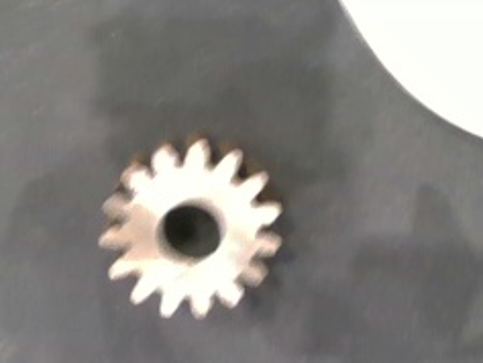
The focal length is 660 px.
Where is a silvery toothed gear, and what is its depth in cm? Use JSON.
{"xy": [174, 262], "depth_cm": 15.9}
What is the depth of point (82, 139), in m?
0.17
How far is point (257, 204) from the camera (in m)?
0.16
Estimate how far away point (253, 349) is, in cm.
19.4
